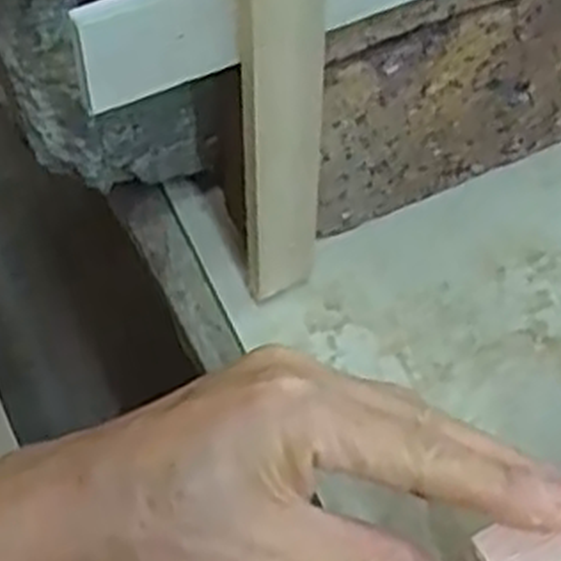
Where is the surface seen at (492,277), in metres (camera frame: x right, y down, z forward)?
(0.093, -0.001, 0.438)

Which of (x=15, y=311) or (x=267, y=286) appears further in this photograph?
(x=15, y=311)

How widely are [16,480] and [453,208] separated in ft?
0.821

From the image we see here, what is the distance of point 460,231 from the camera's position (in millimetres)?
454

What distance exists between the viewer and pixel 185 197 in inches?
18.51

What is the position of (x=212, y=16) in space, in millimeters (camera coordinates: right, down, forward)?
(-21, -80, 298)

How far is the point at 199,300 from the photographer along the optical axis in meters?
0.446

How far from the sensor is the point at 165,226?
1.528ft

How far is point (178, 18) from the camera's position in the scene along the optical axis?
292 millimetres

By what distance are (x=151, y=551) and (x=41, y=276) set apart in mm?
1018

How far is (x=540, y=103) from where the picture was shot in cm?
45.1

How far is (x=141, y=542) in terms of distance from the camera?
0.897 feet

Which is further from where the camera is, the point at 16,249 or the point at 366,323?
the point at 16,249

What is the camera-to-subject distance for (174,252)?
46.0 centimetres

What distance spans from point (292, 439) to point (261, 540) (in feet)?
0.096

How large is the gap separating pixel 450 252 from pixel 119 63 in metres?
0.204

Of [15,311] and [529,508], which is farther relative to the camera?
[15,311]

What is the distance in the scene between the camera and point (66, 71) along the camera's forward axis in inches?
14.62

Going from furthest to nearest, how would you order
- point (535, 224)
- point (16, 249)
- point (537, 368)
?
point (16, 249) → point (535, 224) → point (537, 368)

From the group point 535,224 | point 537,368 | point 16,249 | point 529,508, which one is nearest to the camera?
point 529,508

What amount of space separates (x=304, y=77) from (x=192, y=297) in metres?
0.145

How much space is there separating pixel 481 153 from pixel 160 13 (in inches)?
8.44

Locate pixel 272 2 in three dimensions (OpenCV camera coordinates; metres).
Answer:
(-0.002, -0.084, 0.295)
